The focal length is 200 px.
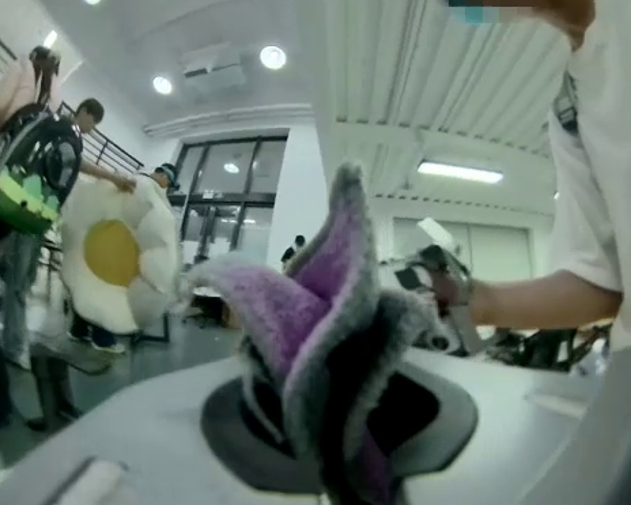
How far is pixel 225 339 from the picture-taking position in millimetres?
2429

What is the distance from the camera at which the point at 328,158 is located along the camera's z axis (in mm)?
2493

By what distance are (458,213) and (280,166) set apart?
424.1cm

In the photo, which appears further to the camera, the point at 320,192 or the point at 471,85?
the point at 320,192

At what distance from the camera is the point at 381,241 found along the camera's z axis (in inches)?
152.64

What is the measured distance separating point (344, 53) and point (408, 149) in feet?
5.087

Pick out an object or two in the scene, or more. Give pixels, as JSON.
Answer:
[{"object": "fried-egg cushion", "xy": [113, 255]}]

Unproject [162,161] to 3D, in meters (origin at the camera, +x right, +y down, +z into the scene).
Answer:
(-4.418, -2.526, 4.835)

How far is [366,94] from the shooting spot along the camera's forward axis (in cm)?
168.3

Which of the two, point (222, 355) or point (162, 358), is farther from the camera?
point (222, 355)

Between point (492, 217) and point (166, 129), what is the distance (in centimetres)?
896.4

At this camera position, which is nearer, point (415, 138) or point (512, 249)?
point (415, 138)

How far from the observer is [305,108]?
420.6cm

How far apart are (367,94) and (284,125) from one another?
3.508 meters

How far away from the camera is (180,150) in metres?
5.133

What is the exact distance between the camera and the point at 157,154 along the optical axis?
16.110 feet

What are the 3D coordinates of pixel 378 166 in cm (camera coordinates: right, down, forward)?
(98.1, -133.6, 294.7)

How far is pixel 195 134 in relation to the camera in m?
4.834
